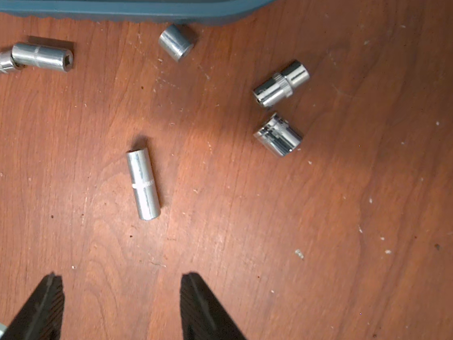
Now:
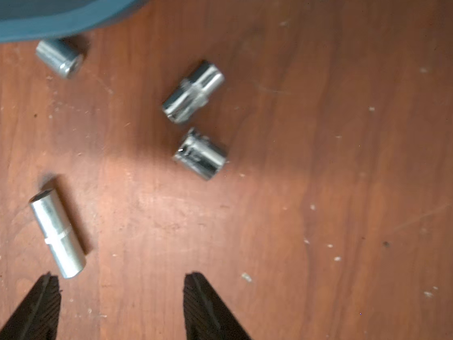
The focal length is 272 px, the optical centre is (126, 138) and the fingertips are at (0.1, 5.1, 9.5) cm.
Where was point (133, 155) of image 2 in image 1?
[216, 132]
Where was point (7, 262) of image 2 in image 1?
[90, 203]
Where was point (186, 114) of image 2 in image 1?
[273, 100]
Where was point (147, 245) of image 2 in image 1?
[214, 209]
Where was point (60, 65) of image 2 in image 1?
[176, 49]
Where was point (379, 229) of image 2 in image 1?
[431, 231]
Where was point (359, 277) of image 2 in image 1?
[407, 273]
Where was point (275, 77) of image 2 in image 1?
[352, 85]
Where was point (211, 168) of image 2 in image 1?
[286, 147]
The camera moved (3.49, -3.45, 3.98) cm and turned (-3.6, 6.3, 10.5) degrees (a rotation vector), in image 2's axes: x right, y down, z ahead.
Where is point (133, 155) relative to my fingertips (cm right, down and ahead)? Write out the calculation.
In image 1: (216, 132)
Lens distortion: small
Corrected for the turn = (216, 132) rotated by (3.6, -6.3, -10.5) degrees = (180, 102)
Shift in y = 102 - 155 = -53 px
Pixels from centre = 102 - 138 = -36 px
Depth = (focal length * move down - pixels from centre * move ahead) / shift = (272 * (-3.45) - (-36) * 3.98) / (-53) = (-938.4 - (-143.28)) / (-53) = -795.12 / (-53) = 15.0 cm
Right of the camera = (x - centre x) * depth / focal length = (133 - 126) * 15.0 / 272 = 0.4 cm
Down from the camera = (y - centre y) * depth / focal length = (155 - 138) * 15.0 / 272 = 0.9 cm
Offset = (right, down, depth) - fingertips = (0.4, 0.9, 15.0) - (0.1, 5.1, 9.5) = (0.3, -4.2, 5.5) cm
Between the fingers? no
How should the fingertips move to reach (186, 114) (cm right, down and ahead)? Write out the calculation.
In image 1: (273, 100)
Lens distortion: small
Corrected for the turn = (273, 100) rotated by (3.6, -6.3, -10.5) degrees = (228, 62)
Shift in y = 62 - 114 = -52 px
Pixels from centre = 62 - 138 = -76 px
Depth = (focal length * move down - pixels from centre * move ahead) / shift = (272 * (-3.45) - (-76) * 3.98) / (-52) = (-938.4 - (-302.48)) / (-52) = -635.92 / (-52) = 12.2 cm
Right of the camera = (x - centre x) * depth / focal length = (186 - 126) * 12.2 / 272 = 2.7 cm
Down from the camera = (y - centre y) * depth / focal length = (114 - 138) * 12.2 / 272 = -1.1 cm
Offset = (right, down, depth) - fingertips = (2.7, -1.1, 12.2) - (0.1, 5.1, 9.5) = (2.6, -6.2, 2.7) cm
Between the fingers? no
